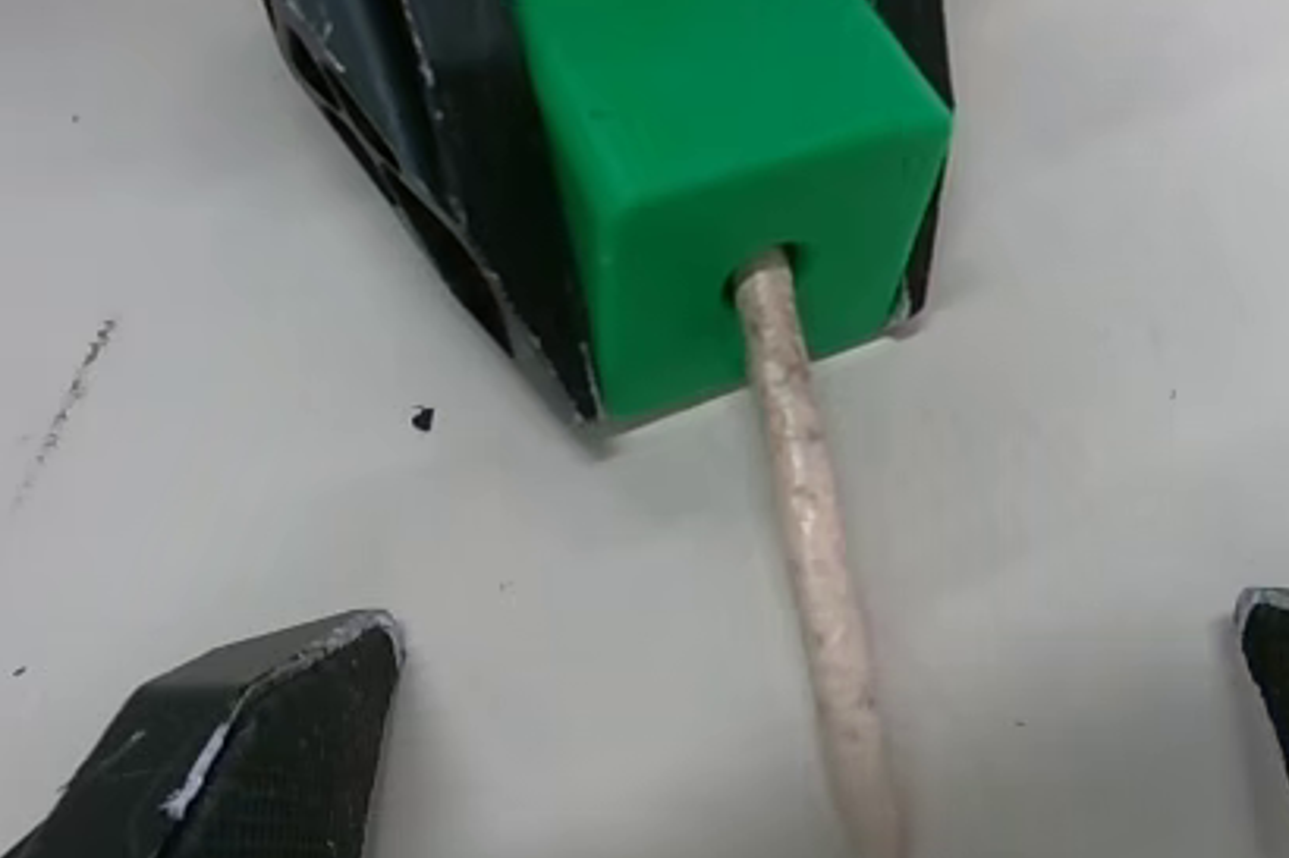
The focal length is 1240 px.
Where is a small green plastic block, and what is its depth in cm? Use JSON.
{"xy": [740, 111], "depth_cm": 9.1}
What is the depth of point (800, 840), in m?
0.10
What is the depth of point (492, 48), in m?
0.09
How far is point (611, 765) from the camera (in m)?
0.10
